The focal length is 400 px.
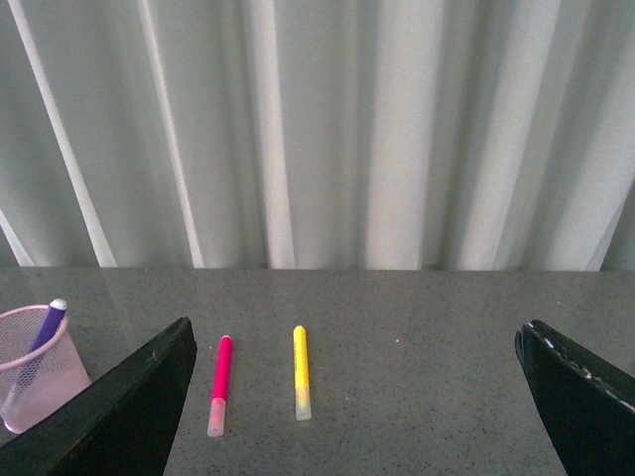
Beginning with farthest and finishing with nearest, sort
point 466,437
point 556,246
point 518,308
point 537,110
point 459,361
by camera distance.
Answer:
point 556,246, point 518,308, point 537,110, point 459,361, point 466,437

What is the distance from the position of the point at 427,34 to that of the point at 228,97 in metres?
0.273

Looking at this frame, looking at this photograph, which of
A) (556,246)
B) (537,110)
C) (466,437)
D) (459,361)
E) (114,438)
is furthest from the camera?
(556,246)

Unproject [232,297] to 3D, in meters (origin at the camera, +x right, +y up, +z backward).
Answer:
(-0.127, -0.082, -0.589)

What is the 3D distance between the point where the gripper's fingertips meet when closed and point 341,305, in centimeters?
47.2

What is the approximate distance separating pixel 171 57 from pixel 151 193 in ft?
0.765

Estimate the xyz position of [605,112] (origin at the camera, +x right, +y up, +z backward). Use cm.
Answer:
(38.4, 17.4, -52.3)

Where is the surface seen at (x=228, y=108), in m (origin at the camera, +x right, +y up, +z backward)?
(-0.126, 0.190, -0.558)

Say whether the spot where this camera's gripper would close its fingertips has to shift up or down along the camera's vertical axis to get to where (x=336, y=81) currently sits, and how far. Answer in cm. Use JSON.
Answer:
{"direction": "up", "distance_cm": 23.7}

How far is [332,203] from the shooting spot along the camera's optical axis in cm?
61.7

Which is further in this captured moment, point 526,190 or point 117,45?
point 526,190

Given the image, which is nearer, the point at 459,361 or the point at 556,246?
the point at 459,361

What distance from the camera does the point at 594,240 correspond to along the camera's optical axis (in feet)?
1.988

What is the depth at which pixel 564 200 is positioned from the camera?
606 mm

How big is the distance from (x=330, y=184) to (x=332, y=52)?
18.4 centimetres

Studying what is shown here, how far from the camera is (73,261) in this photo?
2.309ft

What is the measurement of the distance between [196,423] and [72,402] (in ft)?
1.229

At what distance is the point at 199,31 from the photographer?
49.4cm

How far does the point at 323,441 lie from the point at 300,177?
344mm

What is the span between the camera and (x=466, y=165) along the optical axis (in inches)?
23.02

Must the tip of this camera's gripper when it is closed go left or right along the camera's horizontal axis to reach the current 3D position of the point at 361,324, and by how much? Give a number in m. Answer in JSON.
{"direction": "right", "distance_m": 0.051}

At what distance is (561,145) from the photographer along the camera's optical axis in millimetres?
575

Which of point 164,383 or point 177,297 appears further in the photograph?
point 177,297

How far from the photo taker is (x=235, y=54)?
20.70 inches

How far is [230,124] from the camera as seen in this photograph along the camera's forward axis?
571mm

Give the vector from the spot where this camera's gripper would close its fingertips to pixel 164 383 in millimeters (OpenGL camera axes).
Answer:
(-40, -7, 17)

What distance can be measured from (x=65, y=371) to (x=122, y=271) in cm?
28.8
